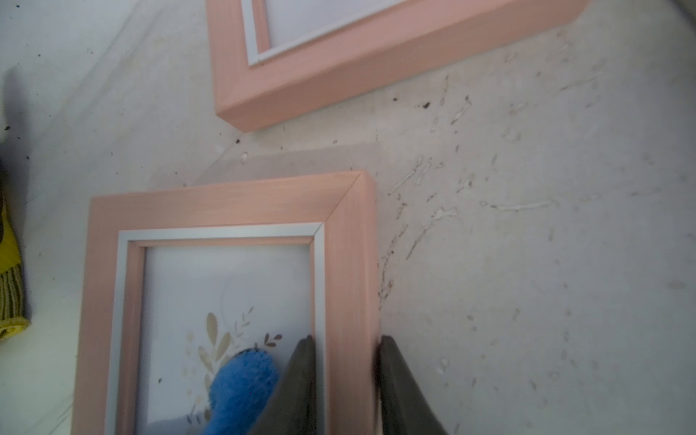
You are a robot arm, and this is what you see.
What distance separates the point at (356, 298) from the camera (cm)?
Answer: 9.1cm.
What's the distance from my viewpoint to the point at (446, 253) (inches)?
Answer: 3.7in.
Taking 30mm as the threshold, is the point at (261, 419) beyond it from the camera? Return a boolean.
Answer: True
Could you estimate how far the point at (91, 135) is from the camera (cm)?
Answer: 16.6cm.
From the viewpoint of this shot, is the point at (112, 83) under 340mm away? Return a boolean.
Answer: True
